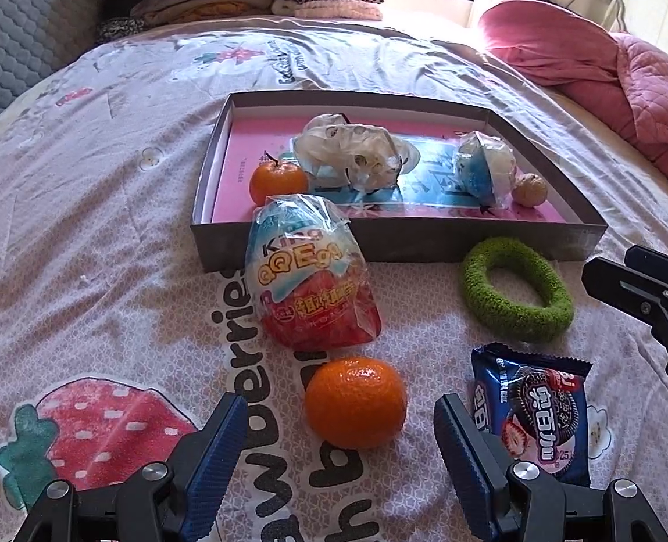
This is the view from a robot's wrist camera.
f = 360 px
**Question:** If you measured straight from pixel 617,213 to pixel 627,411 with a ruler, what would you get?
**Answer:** It comes to 24.7 cm.

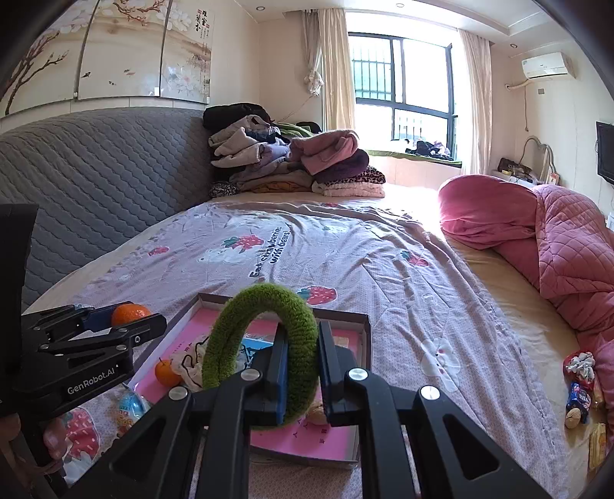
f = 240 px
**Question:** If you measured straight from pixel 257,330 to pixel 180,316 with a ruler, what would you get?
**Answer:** It comes to 13.5 cm.

